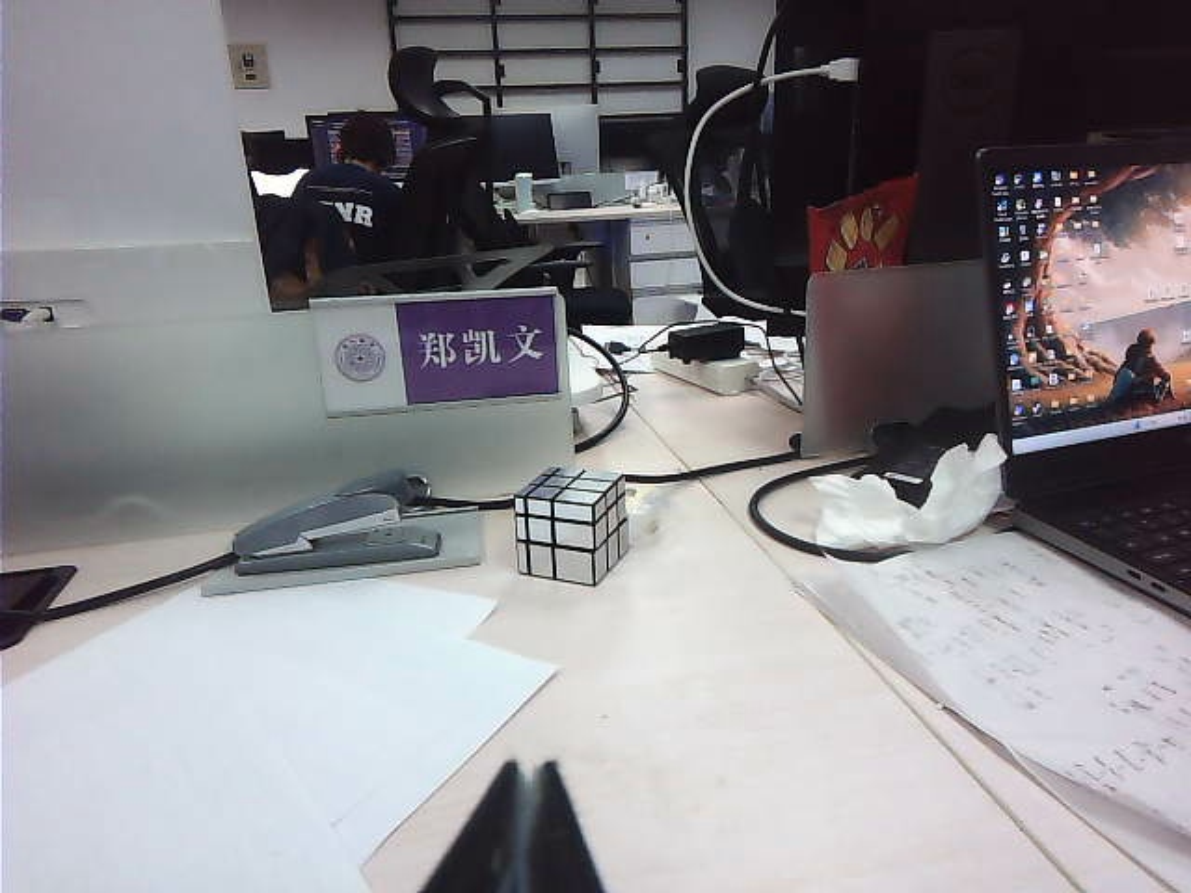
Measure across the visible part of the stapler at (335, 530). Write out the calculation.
Real size: about 4.9 cm
Edges: (331, 494), (339, 566)
Apparent size = sqrt((339 - 331)^2 + (566 - 494)^2) = 72 px
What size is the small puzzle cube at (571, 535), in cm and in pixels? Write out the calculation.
Real size: about 7.5 cm
Edges: (571, 469), (571, 581)
Apparent size = 581 - 469 = 112 px
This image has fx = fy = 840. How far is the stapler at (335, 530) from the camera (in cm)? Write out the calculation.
Distance from the camera = focal length * real size / apparent size = 840 * 4.9 / 72 = 57.2 cm
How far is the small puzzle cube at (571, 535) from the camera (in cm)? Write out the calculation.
Distance from the camera = focal length * real size / apparent size = 840 * 7.5 / 112 = 56.2 cm
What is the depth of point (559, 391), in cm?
67.2
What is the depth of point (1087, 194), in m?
0.597
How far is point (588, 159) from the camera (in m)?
4.965
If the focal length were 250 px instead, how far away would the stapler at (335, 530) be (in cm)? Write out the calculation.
Distance from the camera = focal length * real size / apparent size = 250 * 4.9 / 72 = 17.0 cm
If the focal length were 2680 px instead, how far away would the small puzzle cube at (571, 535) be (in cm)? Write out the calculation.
Distance from the camera = focal length * real size / apparent size = 2680 * 7.5 / 112 = 179.5 cm
